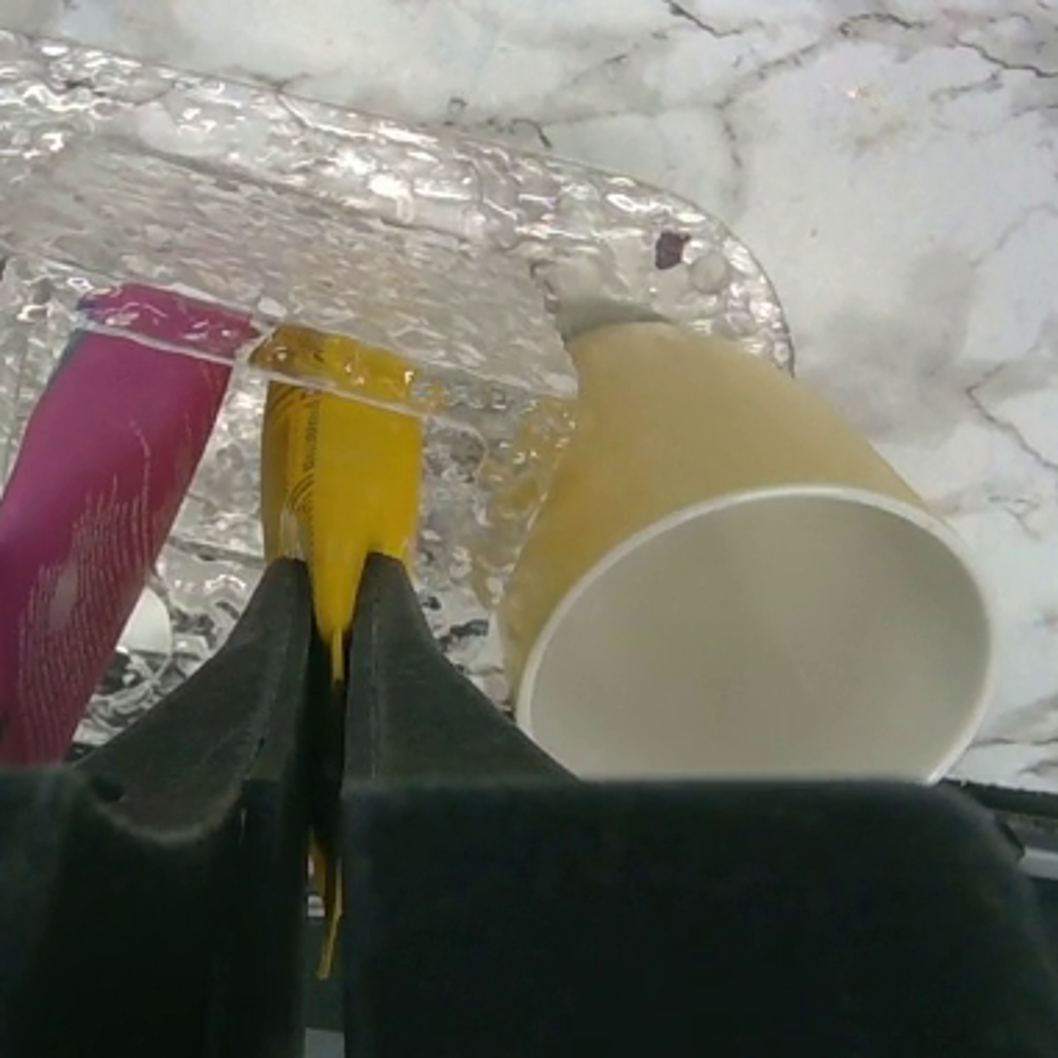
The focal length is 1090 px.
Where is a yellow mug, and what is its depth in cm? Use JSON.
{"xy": [737, 601], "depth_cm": 24.6}
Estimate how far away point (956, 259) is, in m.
0.259
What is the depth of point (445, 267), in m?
0.227
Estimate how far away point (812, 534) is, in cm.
22.7
